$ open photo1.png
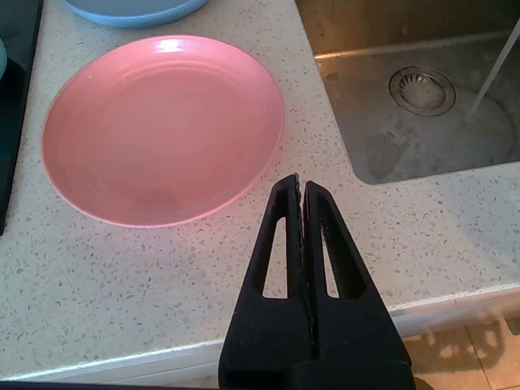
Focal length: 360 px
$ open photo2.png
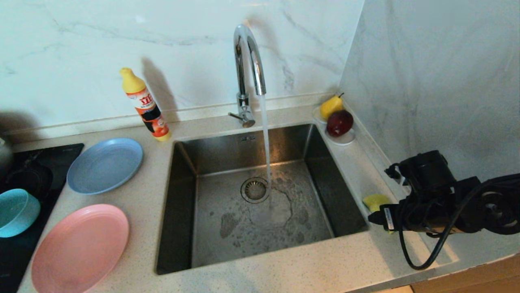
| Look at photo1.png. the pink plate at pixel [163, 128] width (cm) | 20.4 |
